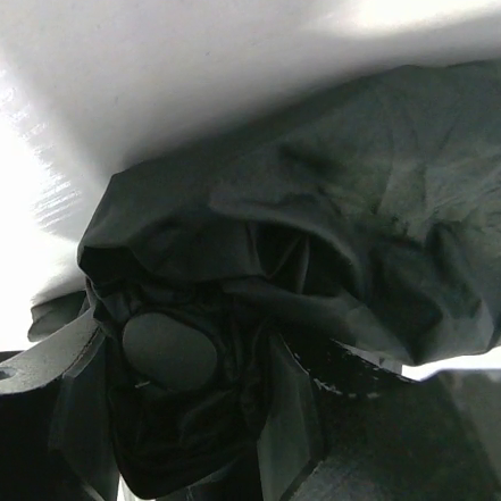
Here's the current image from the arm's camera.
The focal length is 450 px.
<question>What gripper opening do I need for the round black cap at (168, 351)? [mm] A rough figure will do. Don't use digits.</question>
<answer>Twenty-two millimetres</answer>
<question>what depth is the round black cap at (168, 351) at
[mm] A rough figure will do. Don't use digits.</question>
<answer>Ninety-seven millimetres</answer>
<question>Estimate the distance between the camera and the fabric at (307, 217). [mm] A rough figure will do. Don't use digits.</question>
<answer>Ninety-nine millimetres</answer>
